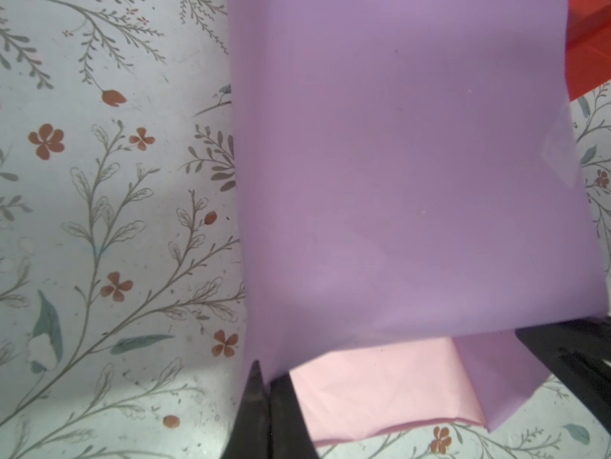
Q1. Depth estimate for the surface at (118, 180), please.
A1. About 12.7 cm

Q2. Is the surface at (147, 391) less than 5 cm from the camera? (Y/N)
A2. N

Q3. Which one is closer up, the surface at (147, 395) or the surface at (368, 402)?
A3. The surface at (147, 395)

Q4. Work out how far the surface at (37, 103) is from the camera's viewpoint.
A4. About 11.8 cm

Q5. Is the surface at (208, 264) more than 8.9 cm from where the picture was taken? (Y/N)
A5. Y

Q6. Guess how far the surface at (37, 378) is from the lens.
A6. About 10.6 cm

Q7. Measure the surface at (147, 391) to the surface at (37, 103), straight line.
A7. About 15.2 cm

